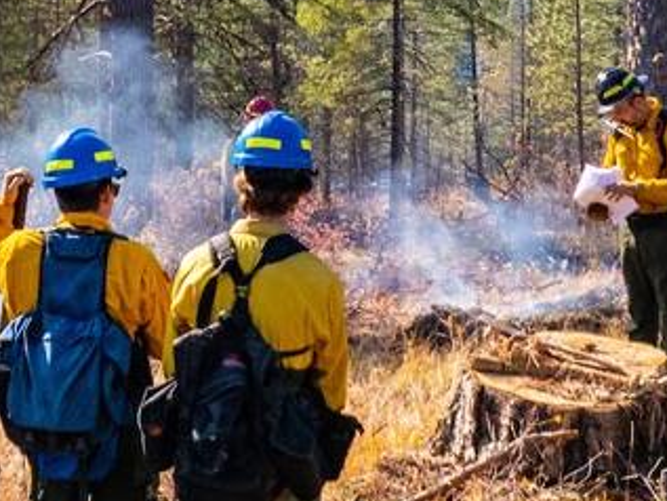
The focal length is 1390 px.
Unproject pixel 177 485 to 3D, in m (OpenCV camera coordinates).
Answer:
(-0.43, 0.63, 3.76)

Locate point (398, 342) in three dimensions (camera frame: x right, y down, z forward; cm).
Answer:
(36, 58, 918)

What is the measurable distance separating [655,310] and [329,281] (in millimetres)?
4184

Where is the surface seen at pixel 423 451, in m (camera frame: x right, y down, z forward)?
(0.35, 0.88, 6.38)

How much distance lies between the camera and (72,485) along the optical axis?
4294 mm

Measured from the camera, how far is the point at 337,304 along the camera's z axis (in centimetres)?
392

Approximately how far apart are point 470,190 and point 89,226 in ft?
47.7

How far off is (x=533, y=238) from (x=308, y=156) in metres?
9.16

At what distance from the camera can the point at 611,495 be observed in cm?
592

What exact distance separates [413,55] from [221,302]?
27.8 meters

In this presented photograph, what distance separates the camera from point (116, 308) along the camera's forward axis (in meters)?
4.17

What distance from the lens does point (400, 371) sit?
8358mm

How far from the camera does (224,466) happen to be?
367cm

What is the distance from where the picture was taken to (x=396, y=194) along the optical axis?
17.6m

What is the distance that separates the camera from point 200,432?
3660mm

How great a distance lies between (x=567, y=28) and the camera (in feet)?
184

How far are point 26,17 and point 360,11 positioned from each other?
703 centimetres

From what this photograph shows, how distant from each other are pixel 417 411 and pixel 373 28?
83.5ft
